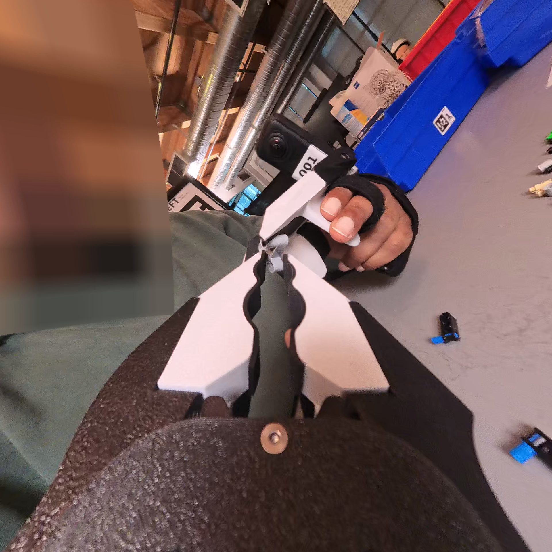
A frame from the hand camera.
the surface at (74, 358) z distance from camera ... 21.5 cm
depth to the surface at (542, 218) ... 16.9 cm
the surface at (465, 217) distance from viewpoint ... 23.8 cm
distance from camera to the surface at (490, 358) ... 13.8 cm
